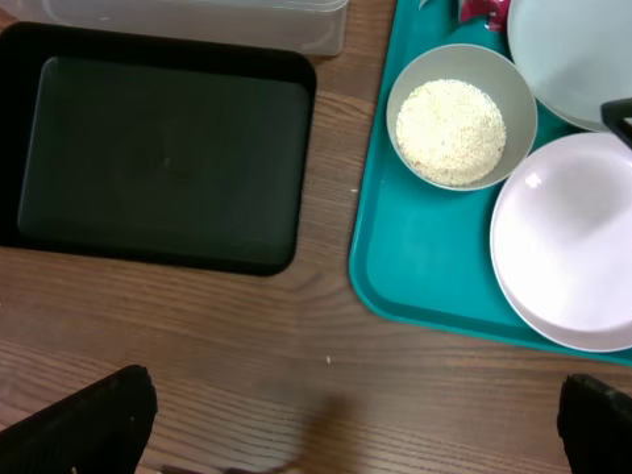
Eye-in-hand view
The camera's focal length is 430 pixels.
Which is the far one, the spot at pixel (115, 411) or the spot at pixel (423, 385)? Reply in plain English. Probably the spot at pixel (423, 385).
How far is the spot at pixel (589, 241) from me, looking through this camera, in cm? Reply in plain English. 35.6 cm.
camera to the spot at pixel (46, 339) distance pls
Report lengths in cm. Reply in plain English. Close to 40.4 cm.
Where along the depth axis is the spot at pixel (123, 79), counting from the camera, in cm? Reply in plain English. I'd estimate 40.9 cm.
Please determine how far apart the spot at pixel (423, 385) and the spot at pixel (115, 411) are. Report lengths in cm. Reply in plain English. ~32.7 cm
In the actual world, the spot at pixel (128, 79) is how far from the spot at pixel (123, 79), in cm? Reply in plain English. It comes to 0.5 cm.
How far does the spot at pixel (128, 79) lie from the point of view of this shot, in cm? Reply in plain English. It's 40.9 cm away.
